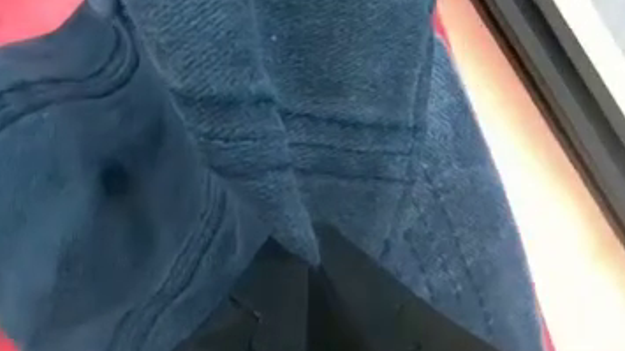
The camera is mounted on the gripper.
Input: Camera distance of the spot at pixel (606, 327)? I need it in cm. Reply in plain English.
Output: The spot at pixel (606, 327) sits about 27.1 cm away.
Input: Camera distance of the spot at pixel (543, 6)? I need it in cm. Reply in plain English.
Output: The spot at pixel (543, 6) sits about 24.2 cm away.
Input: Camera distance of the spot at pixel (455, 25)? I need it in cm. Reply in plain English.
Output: The spot at pixel (455, 25) sits about 25.2 cm away.
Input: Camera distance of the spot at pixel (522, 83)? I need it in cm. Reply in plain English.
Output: The spot at pixel (522, 83) sits about 25.6 cm away.
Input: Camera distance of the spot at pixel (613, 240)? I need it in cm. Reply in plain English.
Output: The spot at pixel (613, 240) sits about 26.9 cm away.
